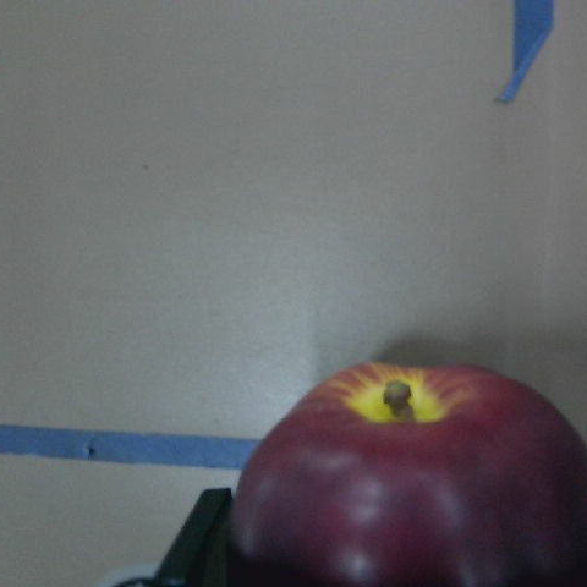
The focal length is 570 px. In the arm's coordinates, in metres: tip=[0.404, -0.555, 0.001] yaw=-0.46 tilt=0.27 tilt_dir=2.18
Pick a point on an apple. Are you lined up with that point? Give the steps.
Apple: at (420, 477)
Where the gripper would land: (404, 494)
Offset right in the image ≈ 0.013 m
Offset up in the image ≈ 0.021 m
Image right, in the arm's axes = (cos(yaw), sin(yaw)) = (cos(-0.46), sin(-0.46)) = (0.896, -0.444)
Image up, in the arm's axes = (-sin(yaw), cos(yaw)) = (0.444, 0.896)
Move = offset right * image right + offset up * image up = 0.013 * (0.896, -0.444) + 0.021 * (0.444, 0.896) = (0.021, 0.013) m
Target = tip + move = (0.404, -0.555) + (0.021, 0.013) = (0.425, -0.542) m
Length of the move = sqrt(0.021^2 + 0.013^2) = 0.025 m
Lined up (within 0.02 m)? 0.025 >= 0.02, so no
